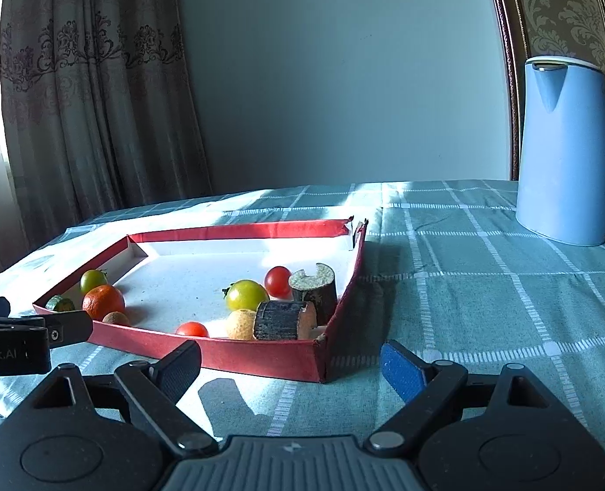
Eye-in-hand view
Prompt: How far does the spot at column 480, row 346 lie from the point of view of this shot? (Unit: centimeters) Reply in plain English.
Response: The distance between the lens and the spot at column 480, row 346 is 19.2 cm.

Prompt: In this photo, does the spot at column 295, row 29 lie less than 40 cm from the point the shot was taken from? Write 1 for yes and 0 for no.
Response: 0

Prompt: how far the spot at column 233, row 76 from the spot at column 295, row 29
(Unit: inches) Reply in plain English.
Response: The distance from the spot at column 233, row 76 to the spot at column 295, row 29 is 12.8 in.

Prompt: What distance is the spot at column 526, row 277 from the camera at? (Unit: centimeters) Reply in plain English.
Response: The range from the camera to the spot at column 526, row 277 is 25.4 cm.

